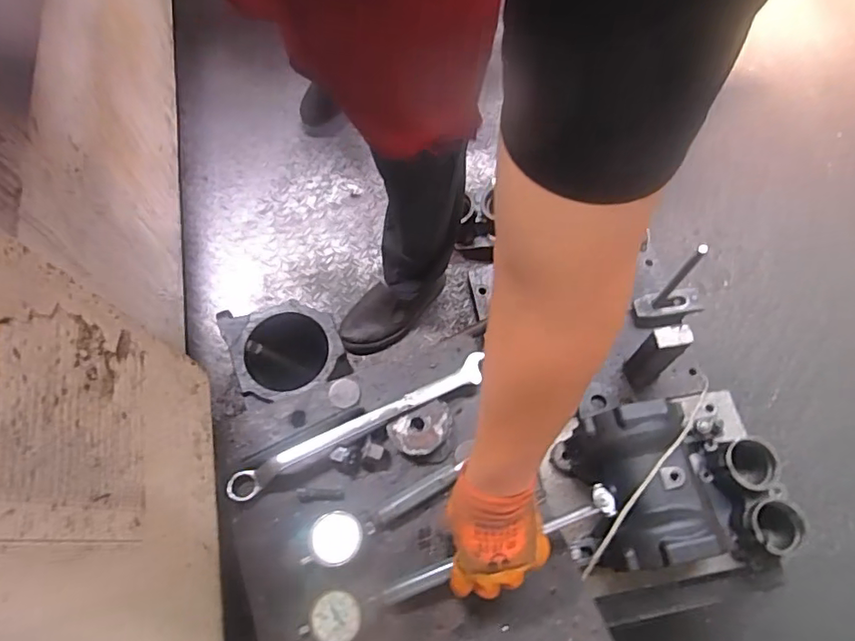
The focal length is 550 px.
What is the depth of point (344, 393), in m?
0.68
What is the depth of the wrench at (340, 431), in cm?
65.9
